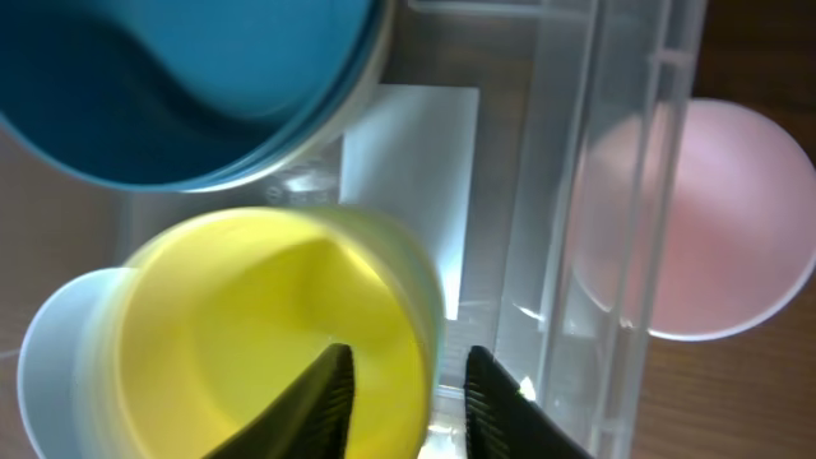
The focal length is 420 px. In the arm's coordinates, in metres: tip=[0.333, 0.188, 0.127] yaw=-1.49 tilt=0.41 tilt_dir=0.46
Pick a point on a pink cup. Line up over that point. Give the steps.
Pink cup: pixel (695, 223)
Spot straight below the gripper: (443, 283)
Offset right in the picture ≈ 0.124 m
Offset up in the picture ≈ 0.032 m
Picture right, in the arm's axes = (cos(yaw), sin(yaw)) = (cos(-1.49), sin(-1.49)) = (0.081, -0.997)
Picture up, in the arm's axes = (-sin(yaw), cos(yaw)) = (0.997, 0.081)
Move = offset right · picture right + offset up · picture up = 0.124 · (0.081, -0.997) + 0.032 · (0.997, 0.081) = (0.042, -0.121) m
Target = tip + move = (0.333, 0.188) + (0.042, -0.121) = (0.375, 0.067) m
Length of the move = √(0.042² + (-0.121)²) = 0.128 m
Already lined up (within 0.02 m)? 0.128 ≥ 0.02, so no
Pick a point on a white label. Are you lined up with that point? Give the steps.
White label: pixel (408, 166)
Spot straight below the gripper: (443, 283)
Offset right in the picture ≈ -0.019 m
Offset up in the picture ≈ 0.062 m
Picture right, in the arm's axes = (cos(yaw), sin(yaw)) = (cos(-1.49), sin(-1.49)) = (0.081, -0.997)
Picture up, in the arm's axes = (-sin(yaw), cos(yaw)) = (0.997, 0.081)
Move = offset right · picture right + offset up · picture up = -0.019 · (0.081, -0.997) + 0.062 · (0.997, 0.081) = (0.060, 0.024) m
Target = tip + move = (0.333, 0.188) + (0.060, 0.024) = (0.393, 0.212) m
Length of the move = √(0.060² + 0.024²) = 0.065 m
Lined up (within 0.02 m)? 0.065 ≥ 0.02, so no
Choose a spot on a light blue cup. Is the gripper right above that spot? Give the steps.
Light blue cup: pixel (52, 351)
Spot straight below the gripper: (443, 283)
Offset right in the picture ≈ -0.187 m
Offset up in the picture ≈ -0.031 m
Picture right, in the arm's axes = (cos(yaw), sin(yaw)) = (cos(-1.49), sin(-1.49)) = (0.081, -0.997)
Picture up, in the arm's axes = (-sin(yaw), cos(yaw)) = (0.997, 0.081)
Move = offset right · picture right + offset up · picture up = -0.187 · (0.081, -0.997) + (-0.031) · (0.997, 0.081) = (-0.046, 0.184) m
Target = tip + move = (0.333, 0.188) + (-0.046, 0.184) = (0.287, 0.372) m
Length of the move = √((-0.046)² + 0.184²) = 0.190 m
Lined up (within 0.02 m)? 0.190 ≥ 0.02, so no
